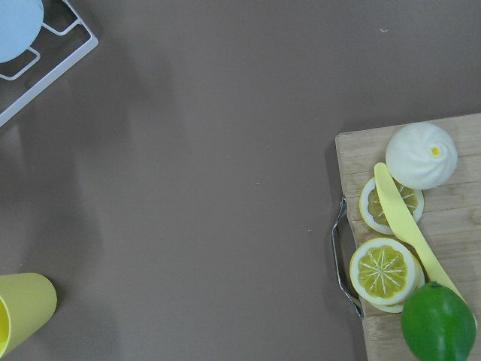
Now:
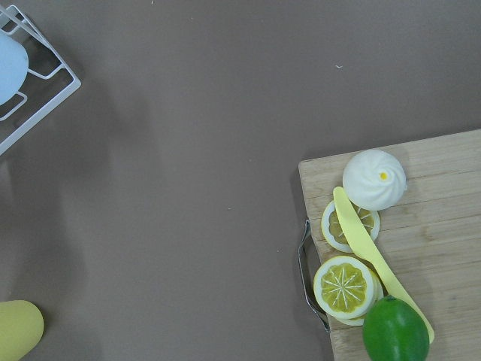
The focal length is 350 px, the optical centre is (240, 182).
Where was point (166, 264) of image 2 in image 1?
[188, 240]
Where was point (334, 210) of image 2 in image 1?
[374, 188]
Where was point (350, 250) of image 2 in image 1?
[390, 232]
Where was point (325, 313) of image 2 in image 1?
[359, 298]
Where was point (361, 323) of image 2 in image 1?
[400, 310]
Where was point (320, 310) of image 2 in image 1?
[354, 294]
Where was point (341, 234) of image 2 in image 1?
[381, 214]
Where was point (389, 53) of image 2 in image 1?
[440, 17]
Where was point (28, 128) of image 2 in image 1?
[41, 89]
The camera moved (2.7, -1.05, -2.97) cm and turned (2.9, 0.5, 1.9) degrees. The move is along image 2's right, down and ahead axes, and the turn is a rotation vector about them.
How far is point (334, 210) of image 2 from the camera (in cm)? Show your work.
Same point in image 1: (374, 188)
Lens distortion: small
Corrected for the turn = (374, 188) rotated by (-2.9, -0.5, -1.9) degrees = (371, 201)
Shift in x = 371 − 334 = 37 px
Pixels from centre = 371 − 240 = 131 px
Depth = (focal length × move right − pixels from centre × move ahead) ÷ shift = (350 × 2.7 − 131 × (-2.97)) ÷ 37 = (945 − (-389.07)) ÷ 37 = 1334.07 ÷ 37 = 36.1 cm
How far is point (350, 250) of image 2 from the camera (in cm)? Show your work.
Same point in image 1: (390, 232)
Lens distortion: small
Corrected for the turn = (390, 232) rotated by (-2.9, -0.5, -1.9) degrees = (389, 245)
Shift in x = 389 − 350 = 39 px
Pixels from centre = 389 − 240 = 149 px
Depth = (focal length × move right − pixels from centre × move ahead) ÷ shift = (350 × 2.7 − 149 × (-2.97)) ÷ 39 = (945 − (-442.53)) ÷ 39 = 1387.53 ÷ 39 = 35.6 cm
